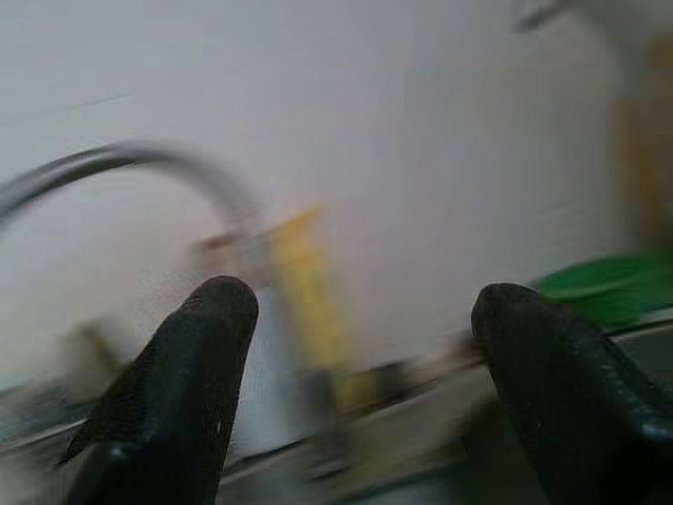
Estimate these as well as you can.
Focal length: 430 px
What's the range from the camera to the spot at pixel (571,383)? I need it in centimeters.
6.6 centimetres
How far is the spot at pixel (219,396) from where the picture was taken? I need it in centimeters.
7.2 centimetres
Estimate depth: the spot at pixel (527,329). I need it in centimeters.
7.8 centimetres
